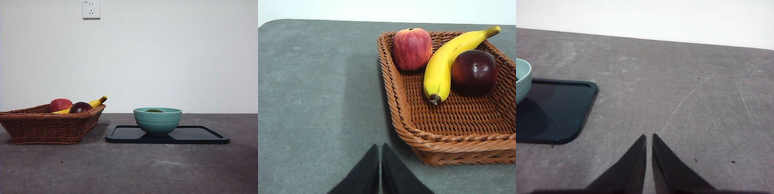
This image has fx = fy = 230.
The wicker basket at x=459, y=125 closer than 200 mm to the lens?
No.
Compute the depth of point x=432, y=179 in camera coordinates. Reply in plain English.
In camera coordinates, point x=432, y=179 has a depth of 249 mm.
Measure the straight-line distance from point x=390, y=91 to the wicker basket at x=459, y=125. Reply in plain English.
The direct distance between point x=390, y=91 and the wicker basket at x=459, y=125 works out to 107 mm.
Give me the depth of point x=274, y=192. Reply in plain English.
Point x=274, y=192 is at a depth of 227 mm.
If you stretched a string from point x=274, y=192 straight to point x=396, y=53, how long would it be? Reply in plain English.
The real-world distance between point x=274, y=192 and point x=396, y=53 is approximately 266 mm.
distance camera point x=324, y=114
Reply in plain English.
The depth of point x=324, y=114 is 329 mm.
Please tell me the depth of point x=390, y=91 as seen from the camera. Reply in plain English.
Looking through the camera, point x=390, y=91 is about 271 mm away.
